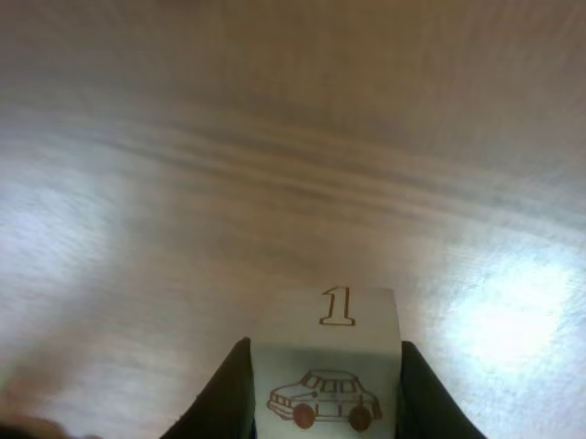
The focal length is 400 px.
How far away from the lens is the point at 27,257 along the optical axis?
310mm

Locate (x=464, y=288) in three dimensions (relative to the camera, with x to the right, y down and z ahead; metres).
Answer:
(0.111, 0.045, 0.248)

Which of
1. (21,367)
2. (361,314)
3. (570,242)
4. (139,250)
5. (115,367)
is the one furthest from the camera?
(21,367)

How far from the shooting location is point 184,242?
27.5 cm

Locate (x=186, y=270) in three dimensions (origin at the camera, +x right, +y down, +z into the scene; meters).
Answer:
(-0.074, 0.036, 0.286)

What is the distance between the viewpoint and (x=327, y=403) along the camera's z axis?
0.261ft

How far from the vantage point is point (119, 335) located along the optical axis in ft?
1.080

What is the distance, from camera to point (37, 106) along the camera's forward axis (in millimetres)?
253

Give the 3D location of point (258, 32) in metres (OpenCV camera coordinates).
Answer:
(-0.018, -0.098, 0.208)

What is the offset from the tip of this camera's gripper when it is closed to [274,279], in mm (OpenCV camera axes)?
(-20, 7, 180)

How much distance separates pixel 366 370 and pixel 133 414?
36.7cm

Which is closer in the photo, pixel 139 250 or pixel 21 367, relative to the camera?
pixel 139 250

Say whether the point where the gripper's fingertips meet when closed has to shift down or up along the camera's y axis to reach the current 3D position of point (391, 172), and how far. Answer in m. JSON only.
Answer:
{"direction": "up", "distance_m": 0.062}

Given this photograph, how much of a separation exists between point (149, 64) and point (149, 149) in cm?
5.0

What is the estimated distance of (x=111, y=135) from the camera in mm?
251

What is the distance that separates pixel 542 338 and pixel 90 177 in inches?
12.55

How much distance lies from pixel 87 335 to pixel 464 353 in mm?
296

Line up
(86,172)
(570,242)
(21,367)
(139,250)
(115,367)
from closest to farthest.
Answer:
(570,242) → (86,172) → (139,250) → (115,367) → (21,367)

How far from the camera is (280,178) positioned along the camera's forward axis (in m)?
0.241

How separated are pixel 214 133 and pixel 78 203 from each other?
0.114 metres

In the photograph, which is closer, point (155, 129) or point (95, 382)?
point (155, 129)

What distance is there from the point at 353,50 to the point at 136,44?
12.0cm

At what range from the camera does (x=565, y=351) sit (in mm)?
254

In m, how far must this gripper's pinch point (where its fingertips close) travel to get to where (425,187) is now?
0.157

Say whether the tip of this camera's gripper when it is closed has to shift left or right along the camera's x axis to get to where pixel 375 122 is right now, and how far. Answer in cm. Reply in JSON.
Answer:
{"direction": "right", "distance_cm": 3.8}

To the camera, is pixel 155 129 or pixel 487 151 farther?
pixel 155 129

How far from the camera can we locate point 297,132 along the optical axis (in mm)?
226
